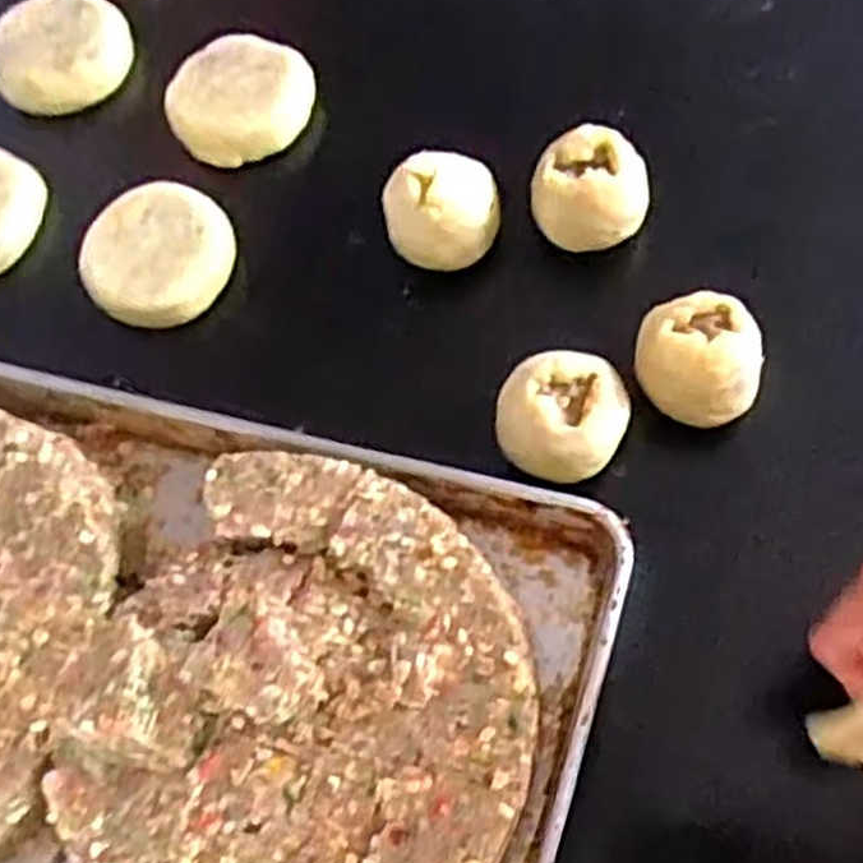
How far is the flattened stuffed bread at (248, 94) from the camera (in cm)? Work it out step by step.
Endpoints: (163, 102), (315, 102)
Actual size ≈ 11.1 cm
Apparent size = 315 − 163 = 152 px
Focal length ≈ 970 px
Depth = focal length × actual size ÷ apparent size = 970 × 11.1 ÷ 152 = 70.8 cm
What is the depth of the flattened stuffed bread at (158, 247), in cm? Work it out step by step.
Endpoints: (78, 255), (236, 255)
Actual size ≈ 10.9 cm
Apparent size = 236 − 78 = 158 px
Depth = focal length × actual size ÷ apparent size = 970 × 10.9 ÷ 158 = 66.9 cm
